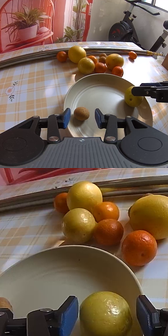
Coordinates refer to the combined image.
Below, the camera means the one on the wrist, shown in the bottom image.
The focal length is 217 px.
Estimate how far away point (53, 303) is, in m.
0.230
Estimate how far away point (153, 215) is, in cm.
23.5
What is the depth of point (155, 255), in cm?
23.4
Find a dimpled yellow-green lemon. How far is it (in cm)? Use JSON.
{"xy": [106, 319], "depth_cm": 12.6}
